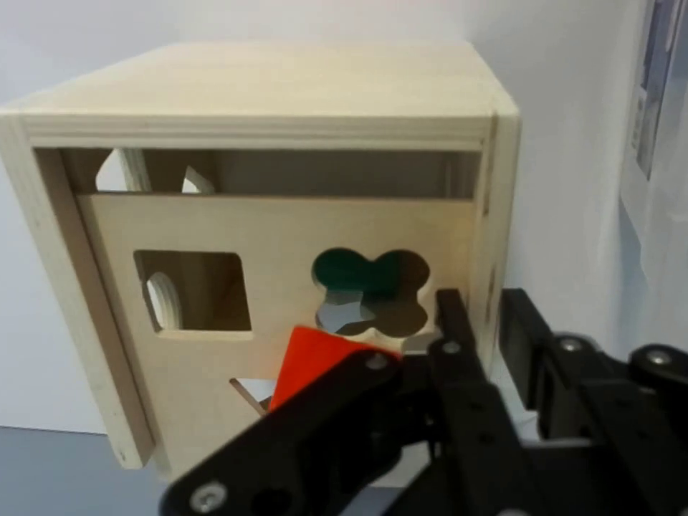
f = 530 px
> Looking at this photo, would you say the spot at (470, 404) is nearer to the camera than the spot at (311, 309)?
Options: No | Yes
Yes
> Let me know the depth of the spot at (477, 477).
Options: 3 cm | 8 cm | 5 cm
8 cm
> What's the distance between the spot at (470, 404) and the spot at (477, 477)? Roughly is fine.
2 cm
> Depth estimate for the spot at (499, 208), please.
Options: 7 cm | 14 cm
14 cm
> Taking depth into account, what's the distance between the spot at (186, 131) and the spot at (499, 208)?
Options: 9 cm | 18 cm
9 cm
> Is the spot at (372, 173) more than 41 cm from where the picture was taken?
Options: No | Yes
No
